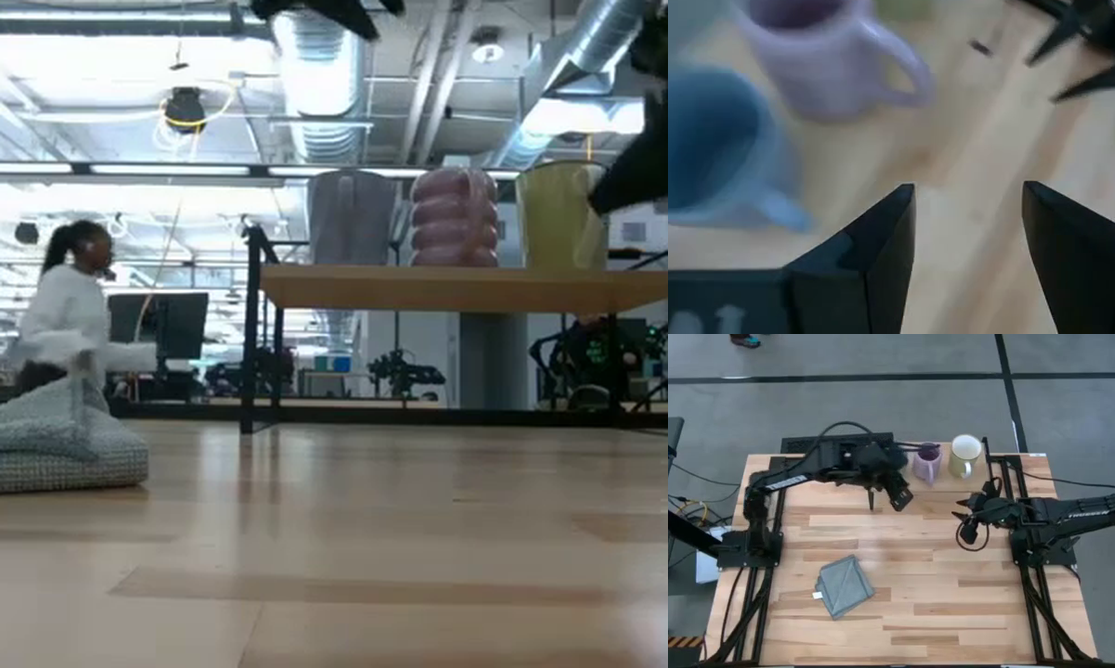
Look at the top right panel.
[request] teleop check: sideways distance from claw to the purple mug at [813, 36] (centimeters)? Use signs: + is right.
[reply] -7.7
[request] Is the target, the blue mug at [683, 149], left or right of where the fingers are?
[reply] left
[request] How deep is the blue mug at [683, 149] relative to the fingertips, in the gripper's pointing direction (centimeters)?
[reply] 19.3
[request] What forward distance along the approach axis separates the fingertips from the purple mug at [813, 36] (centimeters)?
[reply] 11.0
